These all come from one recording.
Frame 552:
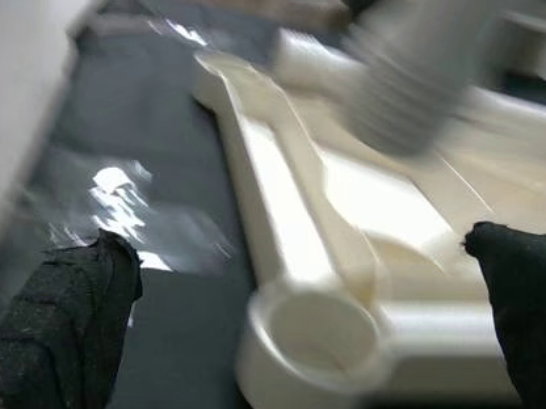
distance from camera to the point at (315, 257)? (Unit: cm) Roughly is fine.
About 28 cm.
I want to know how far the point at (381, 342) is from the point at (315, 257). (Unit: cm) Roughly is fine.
About 8 cm.
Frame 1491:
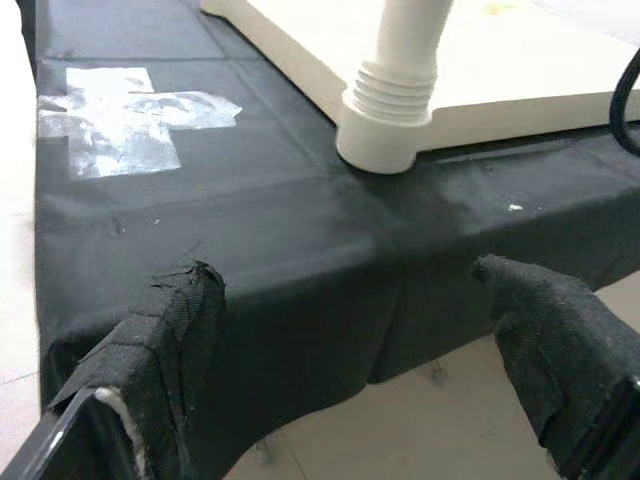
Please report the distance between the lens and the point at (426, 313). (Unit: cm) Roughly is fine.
About 23 cm.
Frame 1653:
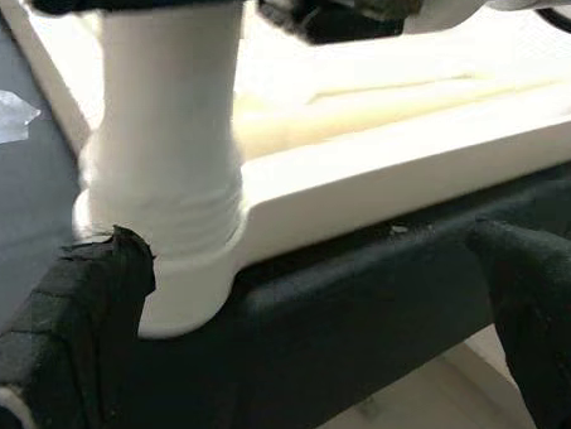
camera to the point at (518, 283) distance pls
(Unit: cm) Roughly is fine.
About 9 cm.
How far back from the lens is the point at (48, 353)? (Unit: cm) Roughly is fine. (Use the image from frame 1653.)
About 6 cm.
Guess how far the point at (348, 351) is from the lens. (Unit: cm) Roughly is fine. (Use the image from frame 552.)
About 22 cm.
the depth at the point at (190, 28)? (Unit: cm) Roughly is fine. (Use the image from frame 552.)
About 71 cm.
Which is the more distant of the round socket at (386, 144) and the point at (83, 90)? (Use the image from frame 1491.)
The point at (83, 90).
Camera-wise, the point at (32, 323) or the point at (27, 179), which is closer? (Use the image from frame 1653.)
The point at (32, 323).
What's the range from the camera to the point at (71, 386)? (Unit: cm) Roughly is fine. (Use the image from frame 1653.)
About 7 cm.
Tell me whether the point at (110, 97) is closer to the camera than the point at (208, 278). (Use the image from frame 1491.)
No.
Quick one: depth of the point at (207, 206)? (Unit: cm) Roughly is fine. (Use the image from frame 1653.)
About 16 cm.
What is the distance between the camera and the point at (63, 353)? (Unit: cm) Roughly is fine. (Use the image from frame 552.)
About 7 cm.
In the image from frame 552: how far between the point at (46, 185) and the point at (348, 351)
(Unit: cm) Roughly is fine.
About 22 cm.
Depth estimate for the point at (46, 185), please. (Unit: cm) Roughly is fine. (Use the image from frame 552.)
About 33 cm.
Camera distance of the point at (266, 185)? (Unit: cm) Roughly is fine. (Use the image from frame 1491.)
About 22 cm.
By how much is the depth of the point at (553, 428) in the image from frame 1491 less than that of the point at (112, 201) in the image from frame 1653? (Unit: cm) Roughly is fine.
8 cm.
